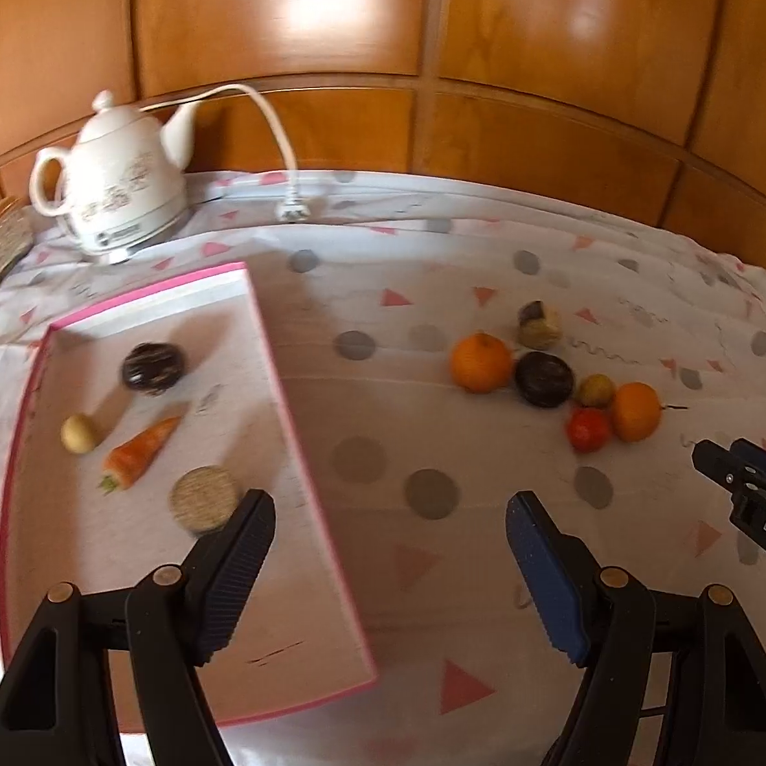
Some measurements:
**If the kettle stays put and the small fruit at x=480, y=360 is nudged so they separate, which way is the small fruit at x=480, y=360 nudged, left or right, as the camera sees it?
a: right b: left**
a

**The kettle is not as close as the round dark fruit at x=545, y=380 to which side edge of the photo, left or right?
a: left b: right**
b

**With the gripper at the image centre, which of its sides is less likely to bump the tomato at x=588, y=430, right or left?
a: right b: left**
b

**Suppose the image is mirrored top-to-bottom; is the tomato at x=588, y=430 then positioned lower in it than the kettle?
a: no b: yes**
a

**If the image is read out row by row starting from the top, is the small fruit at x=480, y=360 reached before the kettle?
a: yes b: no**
b

